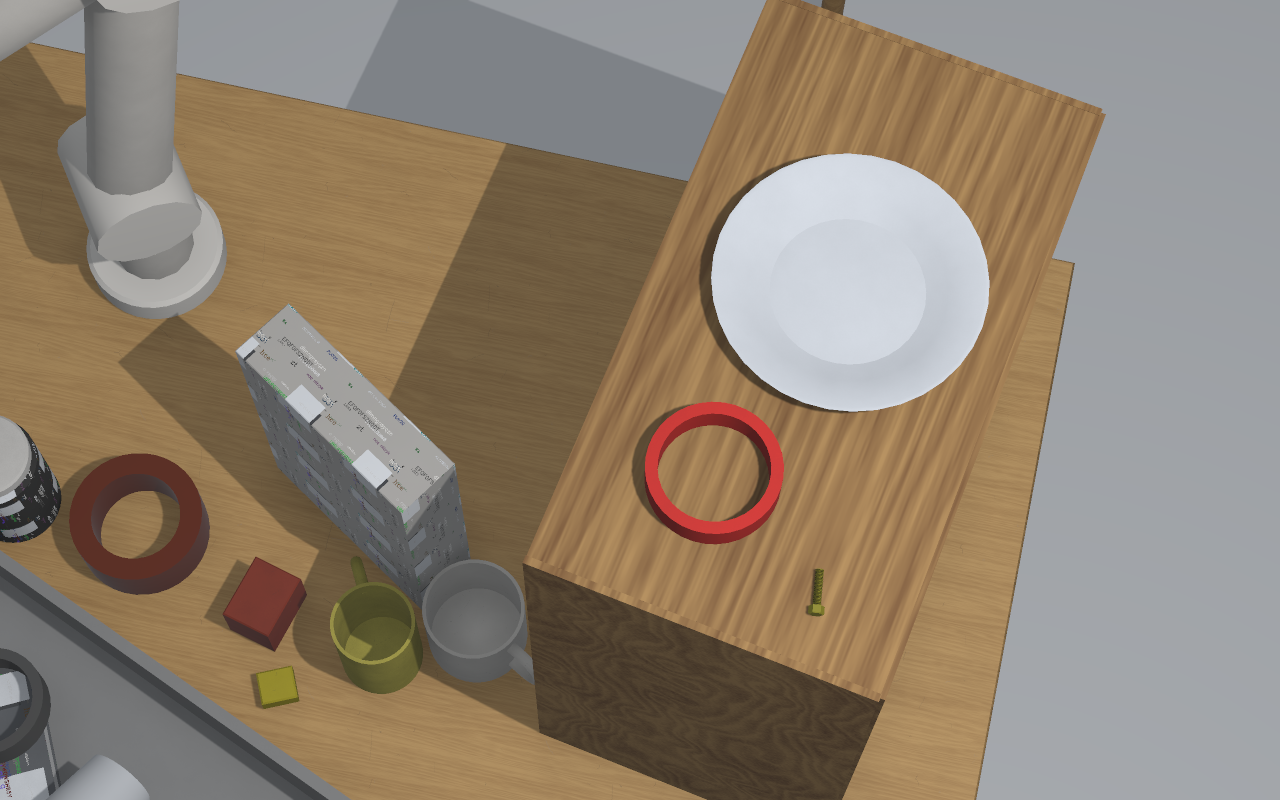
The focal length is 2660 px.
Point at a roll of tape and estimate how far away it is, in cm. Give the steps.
Position in the image: (120, 485)
Edge pixels: (108, 461), (171, 587)
Span in pixels = sqrt((171 - 108)^2 + (587 - 461)^2) = 141 px
Actual span ≈ 12.2 cm
Distance from the camera = focal length * actual span / span in pixels = 2660 * 12.2 / 141 = 230.2 cm
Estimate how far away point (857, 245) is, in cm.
185.4
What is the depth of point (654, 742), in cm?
212.4
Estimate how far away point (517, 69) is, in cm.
339.8
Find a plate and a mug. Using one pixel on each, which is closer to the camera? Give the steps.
Plate: pixel (850, 282), depth ≈ 184.5 cm
Mug: pixel (477, 622), depth ≈ 229.3 cm
Compare the depths: 184.5 < 229.3
Answer: plate
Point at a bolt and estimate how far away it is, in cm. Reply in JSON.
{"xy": [817, 594], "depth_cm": 176.6}
